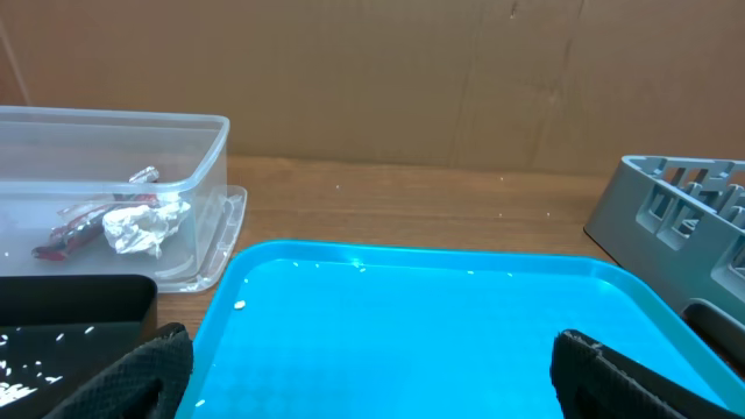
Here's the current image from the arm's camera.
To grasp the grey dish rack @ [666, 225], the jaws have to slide right.
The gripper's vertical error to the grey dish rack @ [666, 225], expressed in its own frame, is 4.4 inches down.
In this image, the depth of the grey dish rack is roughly 15.2 inches.
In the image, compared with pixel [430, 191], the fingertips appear lower.
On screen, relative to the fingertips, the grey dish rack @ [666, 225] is higher.
